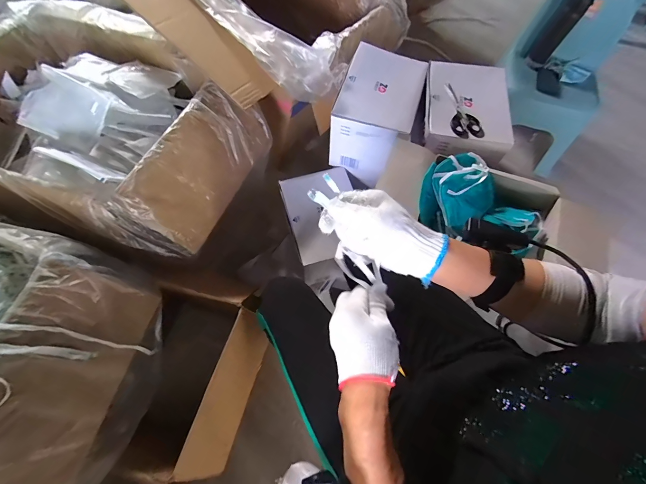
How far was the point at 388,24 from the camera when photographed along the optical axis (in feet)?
3.052

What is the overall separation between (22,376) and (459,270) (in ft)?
2.139

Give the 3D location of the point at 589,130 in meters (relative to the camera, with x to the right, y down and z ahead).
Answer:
(1.143, -0.477, 1.278)

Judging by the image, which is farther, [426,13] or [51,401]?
[426,13]

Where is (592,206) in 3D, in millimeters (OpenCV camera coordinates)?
(1294, -170, 1434)

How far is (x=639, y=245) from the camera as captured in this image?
1.367 m

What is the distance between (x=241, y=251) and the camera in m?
1.270

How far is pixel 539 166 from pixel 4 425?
1854 mm

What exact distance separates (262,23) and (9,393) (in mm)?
843

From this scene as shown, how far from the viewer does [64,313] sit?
1.665 feet

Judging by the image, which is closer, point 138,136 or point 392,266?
point 392,266

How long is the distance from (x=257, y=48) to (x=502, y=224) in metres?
0.654

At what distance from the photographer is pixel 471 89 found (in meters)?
0.790

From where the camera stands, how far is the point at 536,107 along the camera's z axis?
115.4 cm

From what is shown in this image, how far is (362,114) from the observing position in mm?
715

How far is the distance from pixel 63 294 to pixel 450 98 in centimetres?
92.8

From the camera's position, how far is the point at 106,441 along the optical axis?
1.897 ft

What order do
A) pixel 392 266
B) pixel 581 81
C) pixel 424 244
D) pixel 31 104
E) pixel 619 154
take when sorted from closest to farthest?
pixel 424 244 → pixel 392 266 → pixel 31 104 → pixel 581 81 → pixel 619 154

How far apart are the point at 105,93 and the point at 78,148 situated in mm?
146

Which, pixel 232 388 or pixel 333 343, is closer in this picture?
pixel 333 343

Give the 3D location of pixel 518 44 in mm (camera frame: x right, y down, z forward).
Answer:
(779, -787, 1189)

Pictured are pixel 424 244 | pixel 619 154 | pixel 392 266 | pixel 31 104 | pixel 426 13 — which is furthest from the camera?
pixel 426 13

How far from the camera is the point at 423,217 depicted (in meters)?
0.611
